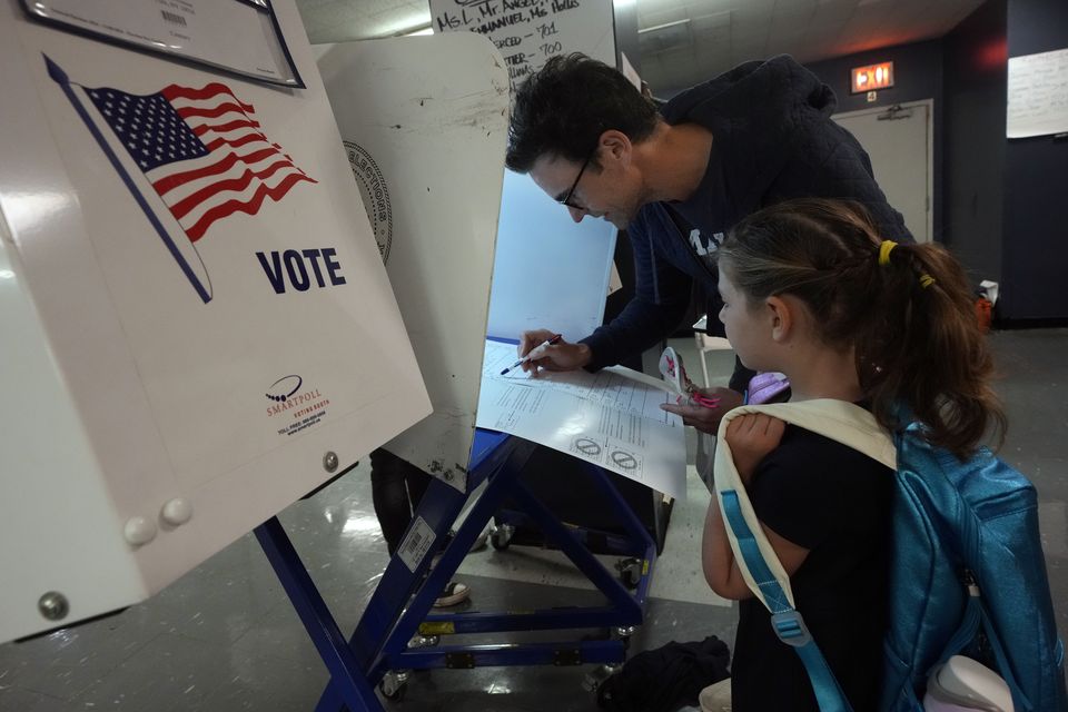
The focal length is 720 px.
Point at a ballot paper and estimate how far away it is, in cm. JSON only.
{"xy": [587, 418], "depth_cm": 123.1}
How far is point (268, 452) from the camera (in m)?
0.727
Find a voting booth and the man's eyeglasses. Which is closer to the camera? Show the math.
Voting booth: pixel (429, 208), depth ~ 98.7 cm
Man's eyeglasses: pixel (575, 183), depth ~ 133.8 cm
Comparison: 98.7 < 133.8
Answer: voting booth
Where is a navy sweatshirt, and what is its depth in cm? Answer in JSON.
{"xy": [733, 188], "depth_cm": 124.8}
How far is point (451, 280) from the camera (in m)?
0.981
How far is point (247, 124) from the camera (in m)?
0.820
